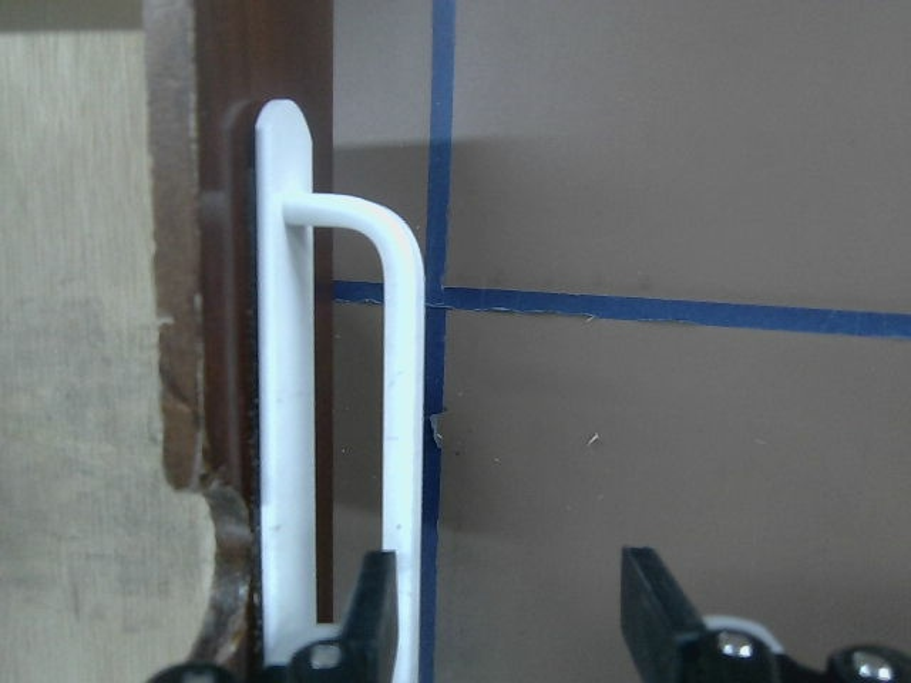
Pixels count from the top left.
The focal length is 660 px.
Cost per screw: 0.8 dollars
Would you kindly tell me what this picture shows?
It shows a close view of a white handle on dark brown wood, with a brownish-grey surface marked with blue tape beside it and dark gripper fingers at the bottom.
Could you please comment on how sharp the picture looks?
Slightly soft and a little blurry.
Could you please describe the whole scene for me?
A white handle with a curved bar is mounted on a dark brown wooden edge, next to a pale wood-grained surface on the left. To the right is a plain brownish-grey surface crossed by strips of blue tape. Two dark gripper fingers reach in from the bottom of the view.
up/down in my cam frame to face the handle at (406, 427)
Should be up.
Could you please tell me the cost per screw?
The cost per screw is 0.8 dollars.
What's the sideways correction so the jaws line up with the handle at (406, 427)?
Estimate: 0.024 meters to the left.
